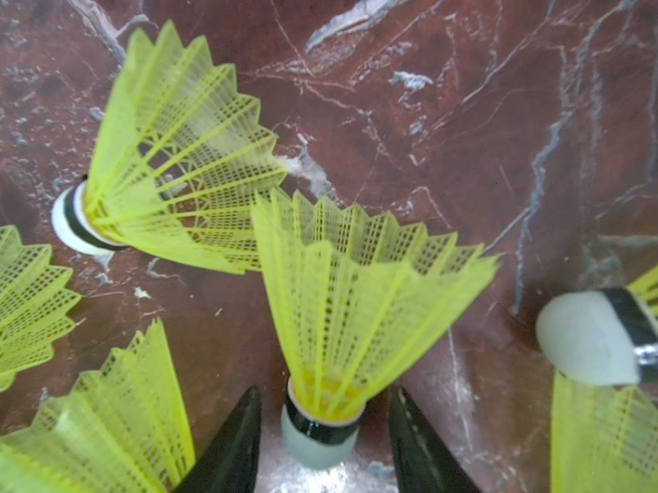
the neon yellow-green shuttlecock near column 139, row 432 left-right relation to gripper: Left
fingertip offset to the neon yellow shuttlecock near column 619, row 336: 81mm to the right; 33mm up; 5mm back
